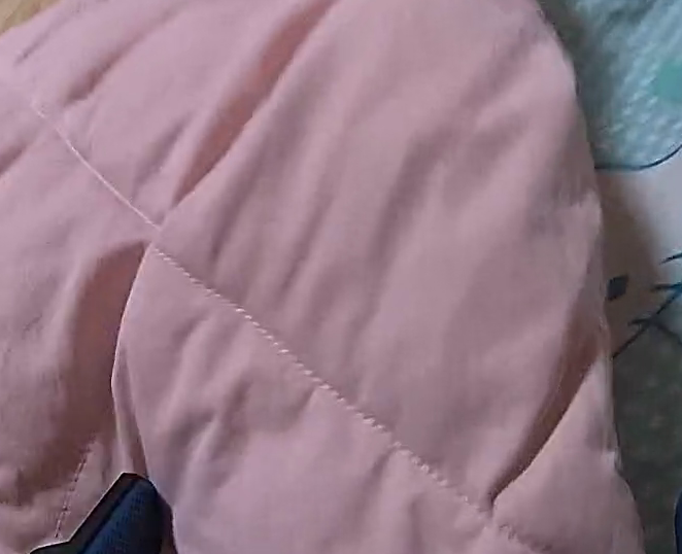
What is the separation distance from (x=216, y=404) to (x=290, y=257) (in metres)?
0.03

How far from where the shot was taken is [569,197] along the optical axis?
0.09m

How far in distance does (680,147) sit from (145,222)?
5.05 inches

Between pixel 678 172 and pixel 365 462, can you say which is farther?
pixel 678 172

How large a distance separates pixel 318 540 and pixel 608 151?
124 mm

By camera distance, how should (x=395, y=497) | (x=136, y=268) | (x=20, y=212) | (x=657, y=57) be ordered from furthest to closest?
(x=657, y=57) → (x=20, y=212) → (x=136, y=268) → (x=395, y=497)

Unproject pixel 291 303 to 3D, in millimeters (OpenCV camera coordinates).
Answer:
(-8, 4, 96)

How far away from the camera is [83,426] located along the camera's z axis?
0.11 meters

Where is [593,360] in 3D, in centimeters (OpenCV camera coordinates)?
(3.6, 1.2, 8.4)

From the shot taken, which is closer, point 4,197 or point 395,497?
point 395,497

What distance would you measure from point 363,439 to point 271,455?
1.5 centimetres

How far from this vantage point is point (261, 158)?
10.4 cm

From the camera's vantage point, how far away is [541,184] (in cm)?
9.2

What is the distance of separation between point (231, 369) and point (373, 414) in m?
0.02

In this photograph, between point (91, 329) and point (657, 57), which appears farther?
point (657, 57)

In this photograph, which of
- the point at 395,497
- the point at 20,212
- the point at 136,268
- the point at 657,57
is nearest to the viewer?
the point at 395,497

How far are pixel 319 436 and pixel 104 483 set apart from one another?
4.9cm

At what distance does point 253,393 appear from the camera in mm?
95

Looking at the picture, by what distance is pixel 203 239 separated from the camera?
0.10 meters

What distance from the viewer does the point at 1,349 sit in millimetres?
116

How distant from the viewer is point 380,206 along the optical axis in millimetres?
96

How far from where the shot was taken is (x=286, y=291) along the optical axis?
0.10 metres

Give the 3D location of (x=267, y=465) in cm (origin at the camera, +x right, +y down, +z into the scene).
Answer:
(-1.1, 2.8, 9.1)
